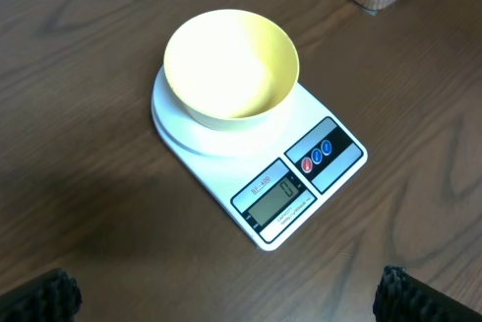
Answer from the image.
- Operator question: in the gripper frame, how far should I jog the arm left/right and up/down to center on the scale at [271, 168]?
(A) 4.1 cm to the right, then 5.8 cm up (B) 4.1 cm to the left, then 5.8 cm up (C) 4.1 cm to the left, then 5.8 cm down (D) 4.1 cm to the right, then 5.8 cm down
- D
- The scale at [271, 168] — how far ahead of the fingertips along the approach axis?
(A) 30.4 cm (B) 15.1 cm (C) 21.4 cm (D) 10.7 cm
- C
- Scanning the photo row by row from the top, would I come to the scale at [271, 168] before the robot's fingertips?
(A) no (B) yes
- B
